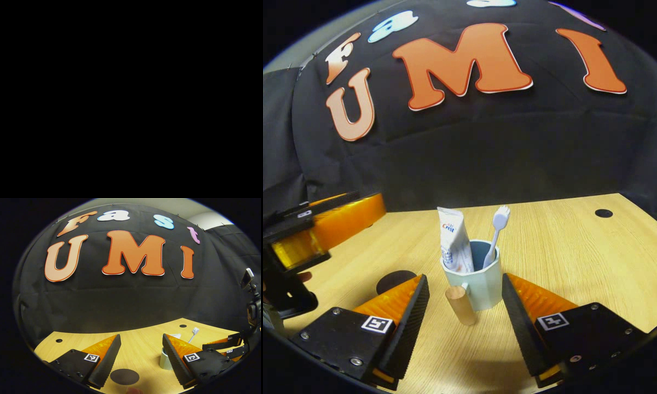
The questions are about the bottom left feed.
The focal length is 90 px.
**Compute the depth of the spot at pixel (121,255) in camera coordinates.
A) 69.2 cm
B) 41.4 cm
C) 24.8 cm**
B

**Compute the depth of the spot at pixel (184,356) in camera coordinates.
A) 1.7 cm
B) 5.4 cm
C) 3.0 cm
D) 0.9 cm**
B

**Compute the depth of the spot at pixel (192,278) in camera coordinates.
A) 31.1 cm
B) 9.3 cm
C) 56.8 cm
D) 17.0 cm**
C

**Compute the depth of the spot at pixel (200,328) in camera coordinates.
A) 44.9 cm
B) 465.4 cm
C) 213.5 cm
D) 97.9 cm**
A

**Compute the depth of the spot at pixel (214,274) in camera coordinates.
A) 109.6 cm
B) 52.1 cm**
B

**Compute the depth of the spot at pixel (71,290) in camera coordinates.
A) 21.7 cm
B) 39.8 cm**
B

